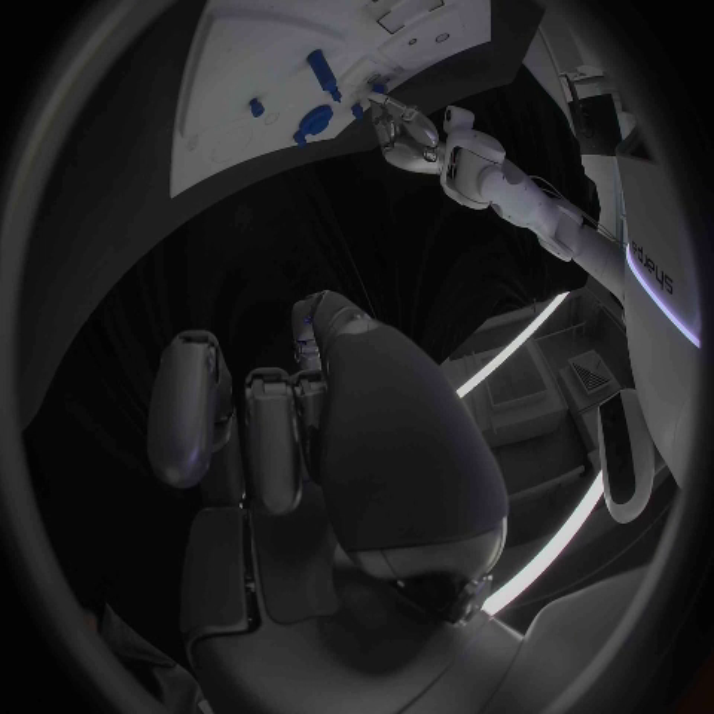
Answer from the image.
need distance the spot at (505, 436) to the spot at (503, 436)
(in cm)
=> I get 2.5 cm.
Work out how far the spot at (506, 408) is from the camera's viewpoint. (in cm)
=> It's 188.1 cm away.
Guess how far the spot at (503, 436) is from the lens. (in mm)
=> 1904 mm or so.
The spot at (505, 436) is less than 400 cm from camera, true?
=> Yes.
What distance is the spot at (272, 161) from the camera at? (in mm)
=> Around 315 mm.
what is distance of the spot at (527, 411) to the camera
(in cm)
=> Close to 174.3 cm.
